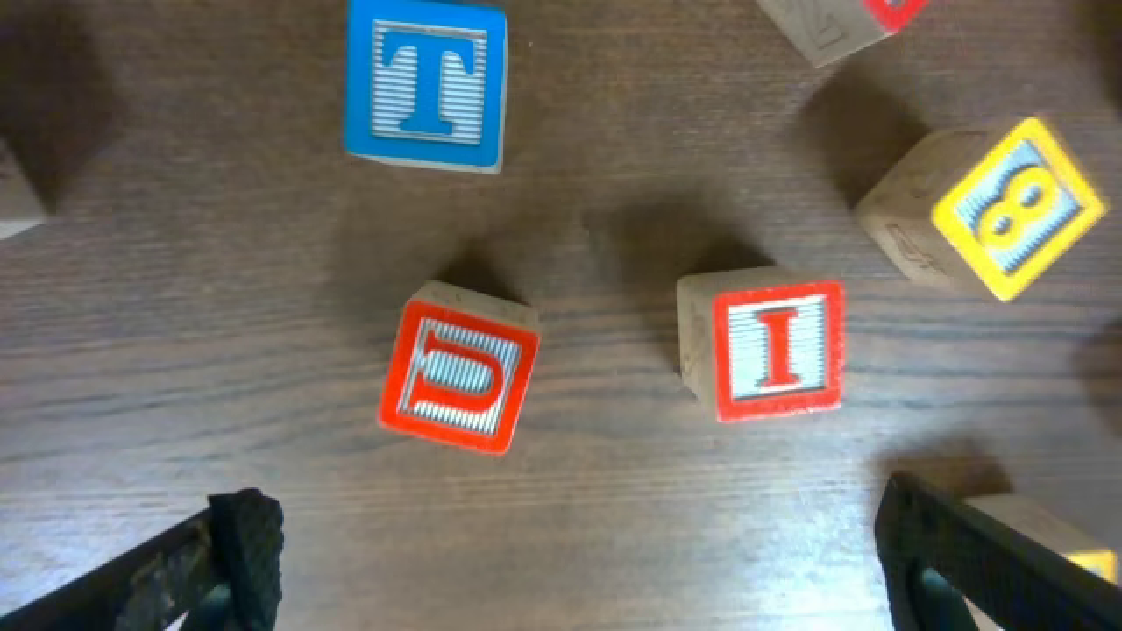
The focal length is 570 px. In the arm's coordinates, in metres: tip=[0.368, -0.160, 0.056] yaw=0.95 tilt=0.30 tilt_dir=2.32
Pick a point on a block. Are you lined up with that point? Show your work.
Block: pixel (426, 46)
Spot straight below the gripper: (543, 400)
Gap right in the picture ≈ -0.025 m
Gap up in the picture ≈ 0.083 m
Picture right, in the arm's axes = (cos(yaw), sin(yaw)) = (cos(0.95), sin(0.95)) = (0.582, 0.813)
Picture up, in the arm's axes = (-sin(yaw), cos(yaw)) = (-0.813, 0.582)
Move = gap right · picture right + gap up · picture up = -0.025 · (0.582, 0.813) + 0.083 · (-0.813, 0.582) = (-0.082, 0.028) m
New position = tip + move = (0.368, -0.160) + (-0.082, 0.028) = (0.286, -0.132) m
Length of the move = √((-0.082)² + 0.028²) = 0.087 m
Lined up (within 0.02 m)? 0.087 ≥ 0.02, so no
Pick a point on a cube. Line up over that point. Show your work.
Cube: pixel (761, 316)
Spot straight below the gripper: (543, 400)
Gap right in the picture ≈ 0.047 m
Gap up in the picture ≈ 0.029 m
Picture right, in the arm's axes = (cos(yaw), sin(yaw)) = (cos(0.95), sin(0.95)) = (0.582, 0.813)
Picture up, in the arm's axes = (-sin(yaw), cos(yaw)) = (-0.813, 0.582)
Move = gap right · picture right + gap up · picture up = 0.047 · (0.582, 0.813) + 0.029 · (-0.813, 0.582) = (0.004, 0.055) m
New position = tip + move = (0.368, -0.160) + (0.004, 0.055) = (0.372, -0.105) m
Length of the move = √(0.004² + 0.055²) = 0.055 m
Already lined up (within 0.02 m)? 0.055 ≥ 0.02, so no
